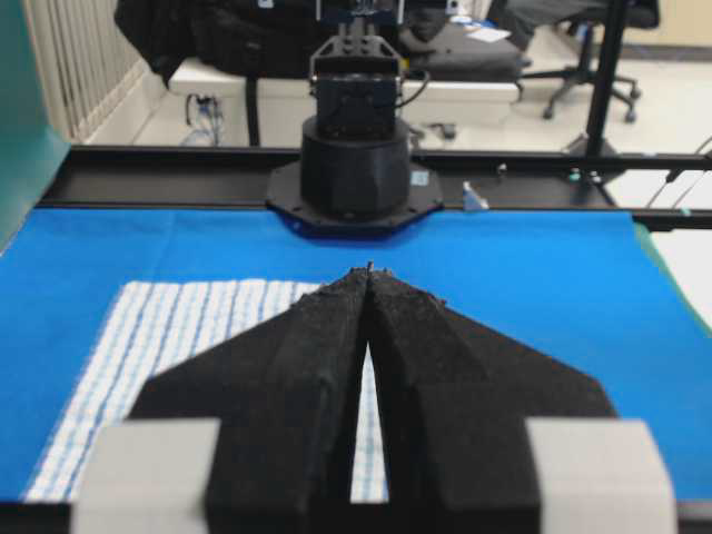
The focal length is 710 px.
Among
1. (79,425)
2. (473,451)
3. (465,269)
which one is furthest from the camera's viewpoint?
(465,269)

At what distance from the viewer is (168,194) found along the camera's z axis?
0.869 m

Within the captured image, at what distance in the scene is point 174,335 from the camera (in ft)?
2.036

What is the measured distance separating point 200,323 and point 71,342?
111 millimetres

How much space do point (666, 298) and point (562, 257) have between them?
0.112 metres

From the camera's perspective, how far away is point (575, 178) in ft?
3.036

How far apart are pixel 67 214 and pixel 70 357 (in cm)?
28.0

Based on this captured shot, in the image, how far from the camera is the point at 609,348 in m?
0.612

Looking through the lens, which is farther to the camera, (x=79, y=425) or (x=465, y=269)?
(x=465, y=269)

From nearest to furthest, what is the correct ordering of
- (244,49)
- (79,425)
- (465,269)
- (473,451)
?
(473,451), (79,425), (465,269), (244,49)

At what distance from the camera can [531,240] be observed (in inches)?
30.62

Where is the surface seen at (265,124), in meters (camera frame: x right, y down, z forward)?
(-0.186, -0.331, 1.690)

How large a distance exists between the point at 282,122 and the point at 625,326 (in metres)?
1.186

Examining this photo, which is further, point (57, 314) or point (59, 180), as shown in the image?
point (59, 180)

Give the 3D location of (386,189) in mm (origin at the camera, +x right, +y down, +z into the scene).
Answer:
(47, -79, 766)

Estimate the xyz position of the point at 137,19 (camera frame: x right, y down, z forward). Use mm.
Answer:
(-470, -556, 1613)

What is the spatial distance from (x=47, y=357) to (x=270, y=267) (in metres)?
0.231

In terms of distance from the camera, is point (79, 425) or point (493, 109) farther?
point (493, 109)

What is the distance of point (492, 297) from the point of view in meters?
0.680

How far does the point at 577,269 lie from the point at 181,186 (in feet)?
1.587

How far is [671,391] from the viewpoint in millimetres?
566

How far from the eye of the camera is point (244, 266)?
2.377 feet

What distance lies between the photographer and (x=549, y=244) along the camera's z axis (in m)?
0.771
